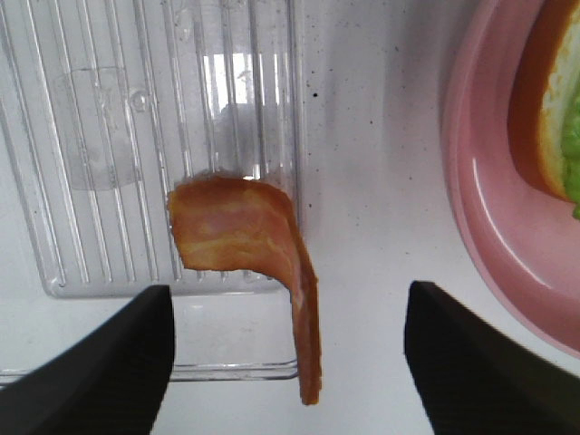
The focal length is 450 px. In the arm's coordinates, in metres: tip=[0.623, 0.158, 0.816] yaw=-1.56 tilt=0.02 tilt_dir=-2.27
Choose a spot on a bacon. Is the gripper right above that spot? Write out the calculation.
Bacon: at (232, 224)
Spot straight below the gripper: (285, 263)
Error right in the picture: about -0.022 m
Error up in the picture: about -0.011 m, after correcting for the viewing angle (in raw pixels, the point is above the landing spot)
Picture right, in the arm's axes = (cos(yaw), sin(yaw)) = (cos(-1.56), sin(-1.56)) = (0.011, -1.000)
Picture up, in the arm's axes = (-sin(yaw), cos(yaw)) = (1.000, 0.011)
Move = error right * picture right + error up * picture up = -0.022 * (0.011, -1.000) + (-0.011) * (1.000, 0.011) = (-0.011, 0.022) m
New position = tip + move = (0.623, 0.158) + (-0.011, 0.022) = (0.612, 0.180) m
Length of the move = sqrt((-0.011)^2 + 0.022^2) = 0.025 m
Lined up (within 0.02 m)? 0.025 >= 0.02, so no
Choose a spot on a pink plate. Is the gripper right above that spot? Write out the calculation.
Pink plate: at (520, 233)
Spot straight below the gripper: (285, 263)
Error right in the picture: about 0.104 m
Error up in the picture: about -0.011 m, after correcting for the viewing angle (in raw pixels, the point is above the landing spot)
Picture right, in the arm's axes = (cos(yaw), sin(yaw)) = (cos(-1.56), sin(-1.56)) = (0.011, -1.000)
Picture up, in the arm's axes = (-sin(yaw), cos(yaw)) = (1.000, 0.011)
Move = error right * picture right + error up * picture up = 0.104 * (0.011, -1.000) + (-0.011) * (1.000, 0.011) = (-0.010, -0.104) m
New position = tip + move = (0.623, 0.158) + (-0.010, -0.104) = (0.613, 0.054) m
Length of the move = sqrt((-0.010)^2 + (-0.104)^2) = 0.104 m
Lined up (within 0.02 m)? 0.104 >= 0.02, so no
